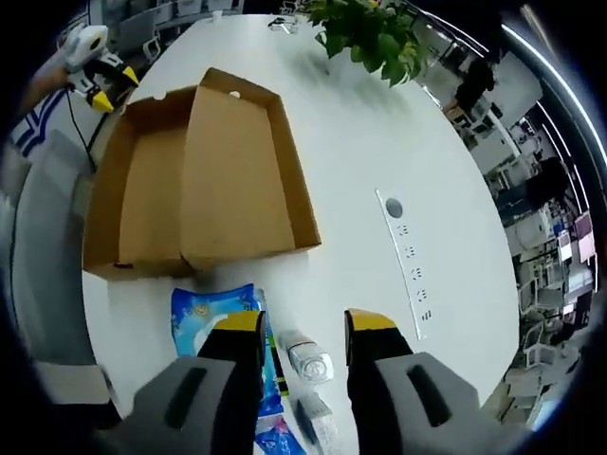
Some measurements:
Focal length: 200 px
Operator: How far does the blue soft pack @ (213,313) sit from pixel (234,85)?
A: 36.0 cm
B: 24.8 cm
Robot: A
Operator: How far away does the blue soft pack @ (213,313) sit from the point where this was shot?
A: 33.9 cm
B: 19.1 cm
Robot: B
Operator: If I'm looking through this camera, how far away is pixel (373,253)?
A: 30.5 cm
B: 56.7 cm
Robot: A
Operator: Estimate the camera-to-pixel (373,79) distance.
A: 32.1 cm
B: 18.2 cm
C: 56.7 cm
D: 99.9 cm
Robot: C
